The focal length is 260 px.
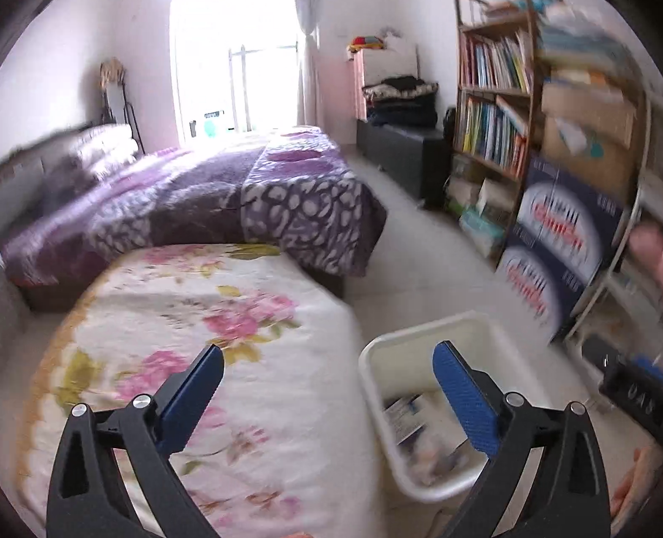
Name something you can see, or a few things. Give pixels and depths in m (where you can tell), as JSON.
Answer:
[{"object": "bin", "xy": [376, 366]}, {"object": "purple patterned bed", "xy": [216, 202], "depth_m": 0.558}, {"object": "floral seat", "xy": [186, 324], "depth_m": 0.355}]

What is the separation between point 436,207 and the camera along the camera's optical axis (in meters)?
1.318

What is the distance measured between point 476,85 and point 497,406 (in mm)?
1198

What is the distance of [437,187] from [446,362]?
4.151 feet

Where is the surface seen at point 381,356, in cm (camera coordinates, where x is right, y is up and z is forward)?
(6.8, -11.9, 33.6)

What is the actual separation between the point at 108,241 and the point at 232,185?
41.2 cm

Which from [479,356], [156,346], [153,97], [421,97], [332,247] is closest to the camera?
[156,346]

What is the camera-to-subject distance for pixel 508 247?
0.761m

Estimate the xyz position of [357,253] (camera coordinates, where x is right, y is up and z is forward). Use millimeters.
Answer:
(62, 38, 623)

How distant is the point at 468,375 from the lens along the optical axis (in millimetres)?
79

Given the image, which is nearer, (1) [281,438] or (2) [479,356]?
(1) [281,438]

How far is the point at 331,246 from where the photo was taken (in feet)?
1.887

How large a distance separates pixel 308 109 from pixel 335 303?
88.50 inches

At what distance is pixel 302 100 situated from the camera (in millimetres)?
2015

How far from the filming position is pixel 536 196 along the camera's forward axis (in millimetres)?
603

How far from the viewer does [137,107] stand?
1.731 metres

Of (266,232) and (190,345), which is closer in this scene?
(190,345)

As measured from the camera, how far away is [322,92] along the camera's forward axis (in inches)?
79.69
